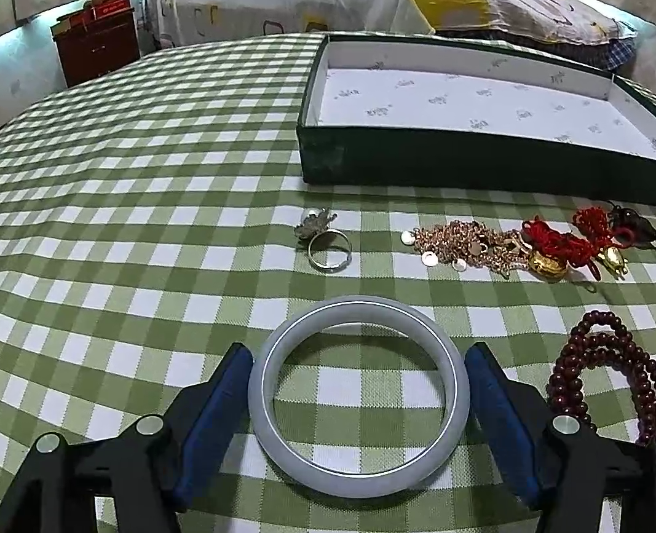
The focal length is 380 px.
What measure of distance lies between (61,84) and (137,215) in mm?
2404

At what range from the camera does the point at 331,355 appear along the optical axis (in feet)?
0.441

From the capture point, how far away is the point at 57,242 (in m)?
0.182

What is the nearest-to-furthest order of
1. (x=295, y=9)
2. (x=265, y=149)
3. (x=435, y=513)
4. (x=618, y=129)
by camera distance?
(x=435, y=513)
(x=265, y=149)
(x=618, y=129)
(x=295, y=9)

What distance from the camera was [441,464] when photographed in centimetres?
9.7

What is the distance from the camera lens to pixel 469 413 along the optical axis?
10.6cm

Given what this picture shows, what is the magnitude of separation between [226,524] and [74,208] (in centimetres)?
20.6

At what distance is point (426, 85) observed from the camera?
11.93 inches

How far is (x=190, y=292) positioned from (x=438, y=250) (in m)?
0.110

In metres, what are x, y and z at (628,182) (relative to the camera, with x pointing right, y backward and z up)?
(0.187, -0.179, 0.052)

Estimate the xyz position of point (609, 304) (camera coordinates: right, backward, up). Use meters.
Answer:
(0.129, -0.140, -0.019)

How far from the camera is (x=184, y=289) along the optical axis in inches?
6.18

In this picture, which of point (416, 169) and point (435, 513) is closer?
point (435, 513)

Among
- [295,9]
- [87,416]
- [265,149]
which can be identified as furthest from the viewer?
[295,9]

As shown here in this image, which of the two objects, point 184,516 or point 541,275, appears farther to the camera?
point 541,275

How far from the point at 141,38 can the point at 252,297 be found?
7.897 feet

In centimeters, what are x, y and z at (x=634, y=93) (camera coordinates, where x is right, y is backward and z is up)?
(31.7, -26.9, 18.1)

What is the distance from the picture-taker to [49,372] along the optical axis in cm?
12.7

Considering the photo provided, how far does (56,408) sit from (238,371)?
0.287 feet

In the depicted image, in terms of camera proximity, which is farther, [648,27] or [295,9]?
[648,27]

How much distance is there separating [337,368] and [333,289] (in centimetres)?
3.6

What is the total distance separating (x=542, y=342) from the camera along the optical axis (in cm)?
13.1

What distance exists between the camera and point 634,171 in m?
0.172
